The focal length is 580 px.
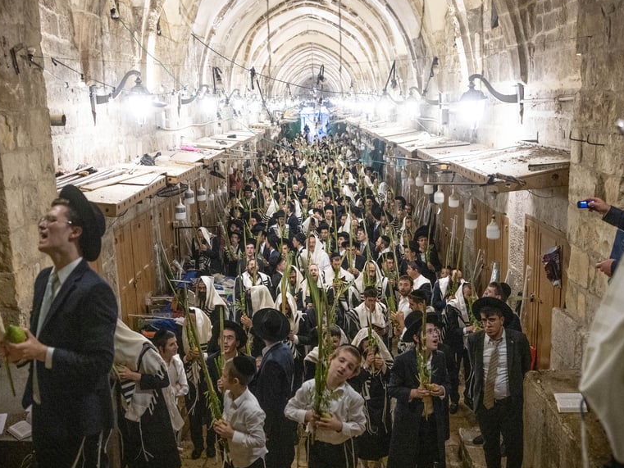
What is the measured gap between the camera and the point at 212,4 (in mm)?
16149

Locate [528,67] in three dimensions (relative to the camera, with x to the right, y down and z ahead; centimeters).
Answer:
(325, -251, 878)

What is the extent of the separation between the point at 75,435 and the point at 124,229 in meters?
6.80

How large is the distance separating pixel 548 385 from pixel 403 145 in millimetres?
10475

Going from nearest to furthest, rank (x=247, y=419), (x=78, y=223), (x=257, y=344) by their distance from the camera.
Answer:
1. (x=78, y=223)
2. (x=247, y=419)
3. (x=257, y=344)

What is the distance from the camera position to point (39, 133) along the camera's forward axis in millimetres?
5224

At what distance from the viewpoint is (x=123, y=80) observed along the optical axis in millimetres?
8501

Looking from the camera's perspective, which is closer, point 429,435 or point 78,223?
point 78,223

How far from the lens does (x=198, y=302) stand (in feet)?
26.0

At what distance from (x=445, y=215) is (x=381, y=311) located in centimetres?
829

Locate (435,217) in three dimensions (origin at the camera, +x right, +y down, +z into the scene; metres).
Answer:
(2.87, -0.39, 13.54)

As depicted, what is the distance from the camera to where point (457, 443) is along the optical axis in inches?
246

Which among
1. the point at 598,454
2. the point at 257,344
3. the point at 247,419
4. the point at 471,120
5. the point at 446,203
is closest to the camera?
the point at 598,454

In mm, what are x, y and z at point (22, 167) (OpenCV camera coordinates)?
(-2519, -579, 4886)

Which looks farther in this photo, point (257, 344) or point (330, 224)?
point (330, 224)

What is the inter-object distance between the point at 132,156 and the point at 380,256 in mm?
4892

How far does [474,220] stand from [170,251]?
22.3 ft

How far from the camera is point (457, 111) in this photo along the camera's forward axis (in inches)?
509

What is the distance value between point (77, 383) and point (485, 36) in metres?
10.2

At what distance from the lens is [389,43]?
2163cm

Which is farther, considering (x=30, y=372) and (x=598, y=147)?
(x=598, y=147)

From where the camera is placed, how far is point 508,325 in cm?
521

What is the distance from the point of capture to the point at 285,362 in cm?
475
